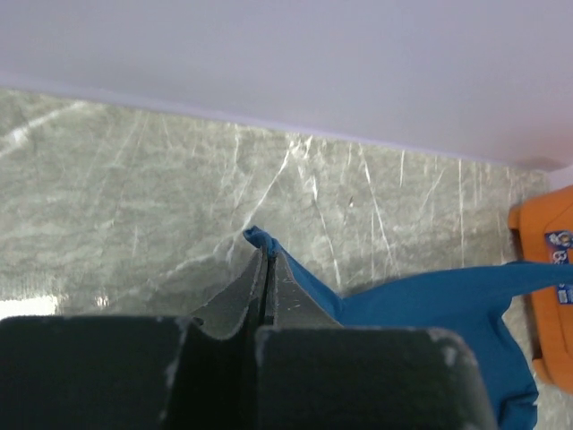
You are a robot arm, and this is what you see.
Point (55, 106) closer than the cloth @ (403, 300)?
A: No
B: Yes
B
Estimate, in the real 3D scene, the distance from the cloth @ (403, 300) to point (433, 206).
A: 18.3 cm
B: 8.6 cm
A
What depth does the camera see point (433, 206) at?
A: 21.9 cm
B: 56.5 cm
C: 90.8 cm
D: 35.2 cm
B
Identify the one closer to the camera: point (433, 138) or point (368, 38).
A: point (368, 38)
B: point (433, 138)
A
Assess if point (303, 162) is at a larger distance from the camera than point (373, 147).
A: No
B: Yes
A
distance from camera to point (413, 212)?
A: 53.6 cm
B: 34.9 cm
A
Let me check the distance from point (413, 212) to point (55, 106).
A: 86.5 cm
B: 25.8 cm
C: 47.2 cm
C
